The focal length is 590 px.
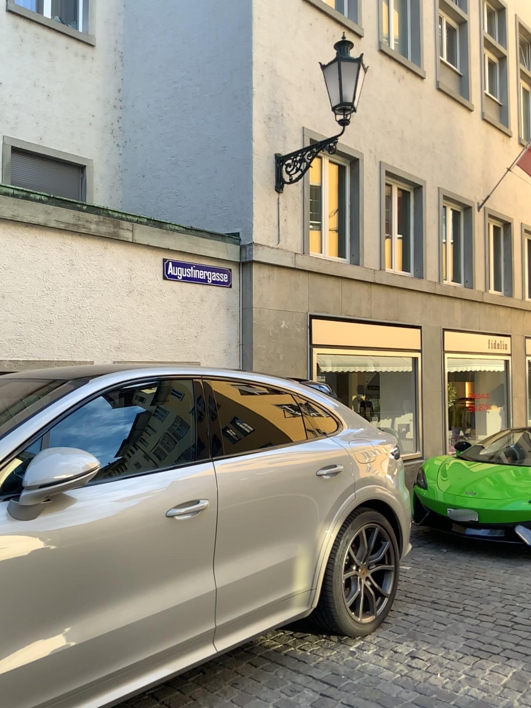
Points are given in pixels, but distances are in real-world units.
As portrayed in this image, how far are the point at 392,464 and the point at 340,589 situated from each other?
3.07 feet

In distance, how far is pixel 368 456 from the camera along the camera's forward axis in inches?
144

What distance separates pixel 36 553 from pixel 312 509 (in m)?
1.59

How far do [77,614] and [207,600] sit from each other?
0.66 m

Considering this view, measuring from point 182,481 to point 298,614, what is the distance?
119cm

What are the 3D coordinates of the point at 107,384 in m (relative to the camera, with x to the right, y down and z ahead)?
(-0.71, 0.17, 2.67)

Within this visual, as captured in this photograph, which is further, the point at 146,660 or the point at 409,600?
the point at 409,600

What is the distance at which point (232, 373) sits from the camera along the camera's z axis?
3.19m

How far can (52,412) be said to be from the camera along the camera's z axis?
7.83 ft

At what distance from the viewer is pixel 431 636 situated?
3428 mm

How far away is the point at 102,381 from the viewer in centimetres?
267

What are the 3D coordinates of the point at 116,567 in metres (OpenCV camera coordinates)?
(-0.59, 0.88, 2.34)

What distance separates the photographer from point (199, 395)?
9.84 ft

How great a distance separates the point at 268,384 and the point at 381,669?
1602 millimetres

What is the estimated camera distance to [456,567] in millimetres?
4738

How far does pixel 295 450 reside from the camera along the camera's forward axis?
327 centimetres

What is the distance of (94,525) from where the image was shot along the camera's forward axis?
227cm

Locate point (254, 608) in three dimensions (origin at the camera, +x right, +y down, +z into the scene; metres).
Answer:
(-0.05, 1.31, 2.94)

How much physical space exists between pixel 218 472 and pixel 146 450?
0.48 meters
